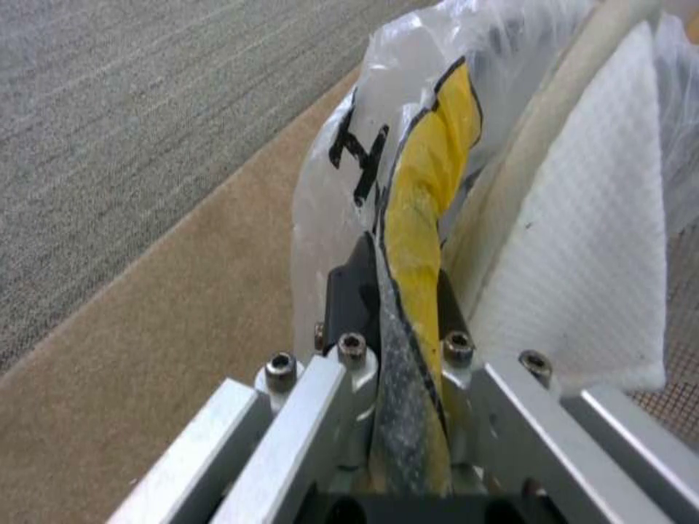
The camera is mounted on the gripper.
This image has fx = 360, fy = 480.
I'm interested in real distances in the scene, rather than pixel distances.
The estimated distance from the point at [577, 140] to the point at [368, 370] is 107mm.
Looking through the camera, the point at [327, 57] is about 766mm away.
Behind the point at [368, 370], at a greater camera distance, sits the point at [577, 140], by 38mm.
Looking through the camera, the point at [617, 52] is about 134mm away.
Between the point at [258, 148] and the point at [617, 52], the distance is 523mm.
Straight-line distance, the point at [652, 339] to the point at [327, 57]: 741mm.
Ranking the point at [506, 246] and the point at [258, 148] by depth, the farther comes out as the point at [258, 148].
